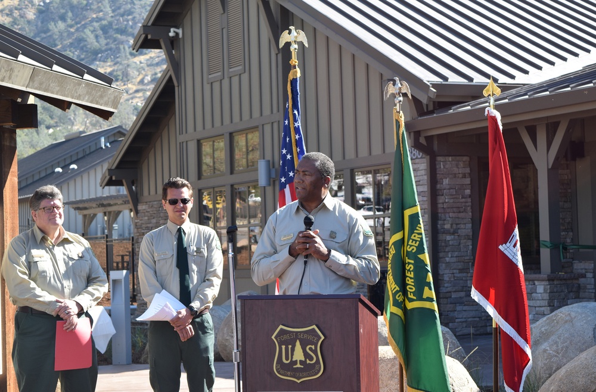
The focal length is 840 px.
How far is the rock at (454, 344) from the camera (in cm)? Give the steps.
Edge pixels: (441, 325), (463, 362)
Physical size ≈ 43.2 cm
Size in pixels = √((463 − 441)² + (362 − 325)²) = 43 px
Depth = focal length × physical size / size in pixels = 840 × 43.2 / 43 = 843.9 cm
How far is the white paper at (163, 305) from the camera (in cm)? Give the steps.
Edge pixels: (164, 289), (139, 321)
Physical size ≈ 26.2 cm
Size in pixels = √((164 − 139)² + (321 − 289)²) = 41 px
Depth = focal length × physical size / size in pixels = 840 × 26.2 / 41 = 536.8 cm
